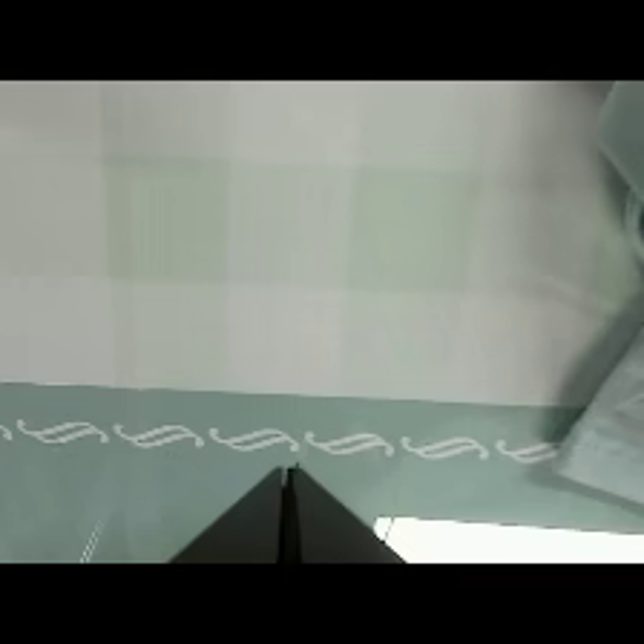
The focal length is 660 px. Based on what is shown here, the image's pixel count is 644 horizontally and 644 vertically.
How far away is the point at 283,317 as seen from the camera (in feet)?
0.803

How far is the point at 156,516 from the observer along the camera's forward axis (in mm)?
278

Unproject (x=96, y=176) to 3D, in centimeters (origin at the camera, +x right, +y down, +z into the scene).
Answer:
(-6.2, -6.2, 22.4)

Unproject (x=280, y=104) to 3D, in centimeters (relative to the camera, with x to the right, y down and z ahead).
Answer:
(0.0, -8.3, 21.5)

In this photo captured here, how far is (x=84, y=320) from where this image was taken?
244 millimetres

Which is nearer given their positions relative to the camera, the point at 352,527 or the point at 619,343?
the point at 352,527

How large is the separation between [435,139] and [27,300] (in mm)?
155

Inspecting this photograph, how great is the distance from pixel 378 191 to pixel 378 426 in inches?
3.64

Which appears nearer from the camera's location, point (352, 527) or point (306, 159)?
point (352, 527)

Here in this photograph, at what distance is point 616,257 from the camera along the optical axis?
0.776ft

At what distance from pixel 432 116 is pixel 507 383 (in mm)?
105

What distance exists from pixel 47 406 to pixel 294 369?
0.098 m

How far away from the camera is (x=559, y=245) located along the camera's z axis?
0.771 feet

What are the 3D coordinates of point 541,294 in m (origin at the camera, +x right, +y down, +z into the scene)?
(0.096, -0.023, 0.242)

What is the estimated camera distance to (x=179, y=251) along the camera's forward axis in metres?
0.235

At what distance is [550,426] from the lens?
0.263m

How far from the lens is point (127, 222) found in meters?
0.230

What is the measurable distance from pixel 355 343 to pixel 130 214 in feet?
0.308

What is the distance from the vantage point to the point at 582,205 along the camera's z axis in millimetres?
229

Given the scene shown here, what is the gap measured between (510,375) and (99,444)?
16.4 cm
